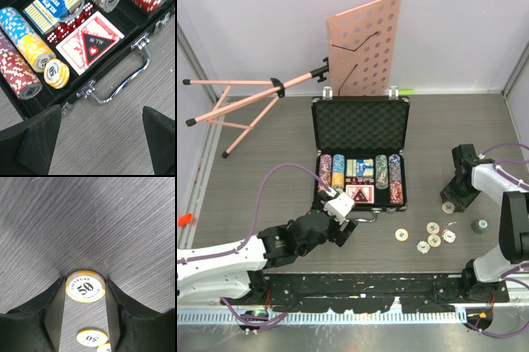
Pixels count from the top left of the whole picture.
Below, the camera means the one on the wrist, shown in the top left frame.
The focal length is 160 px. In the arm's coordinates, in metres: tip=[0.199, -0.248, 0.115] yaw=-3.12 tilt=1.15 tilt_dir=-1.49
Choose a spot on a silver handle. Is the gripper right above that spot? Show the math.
Silver handle: pixel (125, 82)
Where the gripper would land: (110, 119)
Gap right in the image ≈ 0.024 m
Gap up in the image ≈ 0.054 m
Image right, in the arm's axes = (cos(yaw), sin(yaw)) = (cos(-3.12), sin(-3.12)) = (-1.000, -0.022)
Image up, in the arm's axes = (-sin(yaw), cos(yaw)) = (0.022, -1.000)
Move = gap right × image right + gap up × image up = 0.024 × (-1.000, -0.022) + 0.054 × (0.022, -1.000) = (-0.023, -0.055) m
Target = tip + move = (0.199, -0.248) + (-0.023, -0.055) = (0.176, -0.303) m
Distance to move = √((-0.023)² + (-0.055)²) = 0.060 m
Lined up (within 0.02 m)? 0.060 ≥ 0.02, so no
